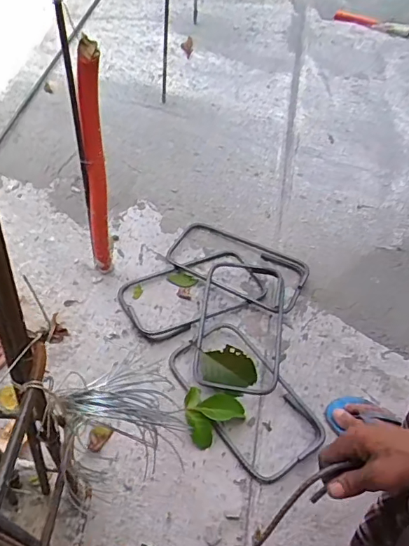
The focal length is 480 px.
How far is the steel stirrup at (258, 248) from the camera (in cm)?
106.7
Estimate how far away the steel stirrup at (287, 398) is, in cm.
89.1
